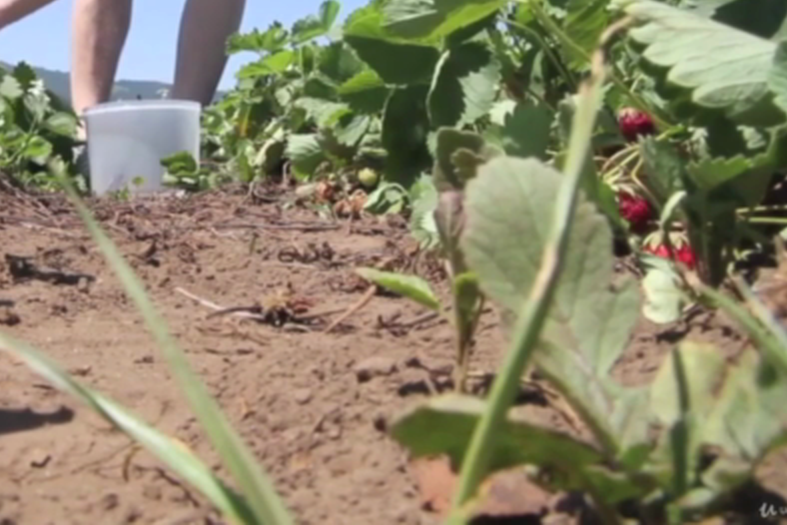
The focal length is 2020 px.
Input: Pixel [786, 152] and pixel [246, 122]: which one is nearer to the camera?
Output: Pixel [786, 152] is closer to the camera.
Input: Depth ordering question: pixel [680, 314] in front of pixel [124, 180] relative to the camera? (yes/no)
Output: Yes
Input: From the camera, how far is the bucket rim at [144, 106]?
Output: That's 11.4 ft.
